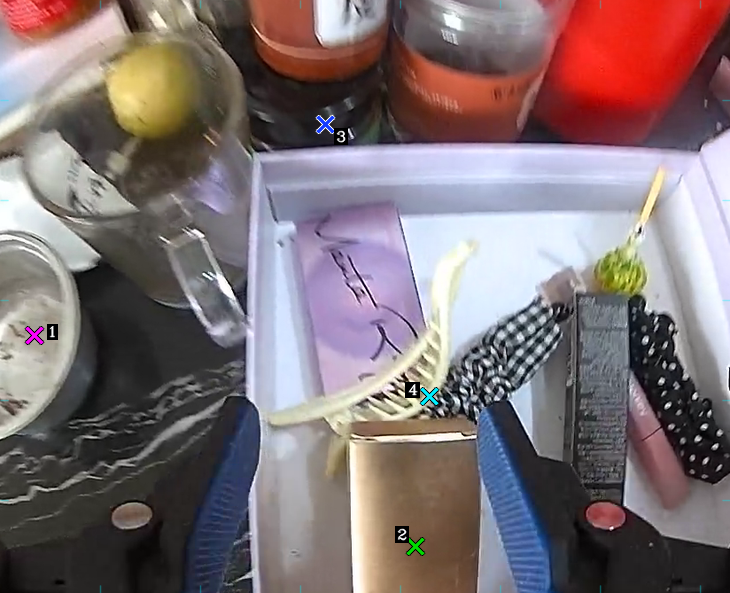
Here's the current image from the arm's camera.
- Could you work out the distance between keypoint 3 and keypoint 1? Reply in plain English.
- Best guess: 0.184 m.
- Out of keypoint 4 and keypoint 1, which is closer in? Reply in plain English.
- Going with keypoint 4.
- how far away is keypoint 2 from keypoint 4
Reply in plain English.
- About 0.060 m, straight-line.
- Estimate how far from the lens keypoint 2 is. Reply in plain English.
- Estimated at 0.170 m.
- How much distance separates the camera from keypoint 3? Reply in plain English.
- 0.222 m, roughly.
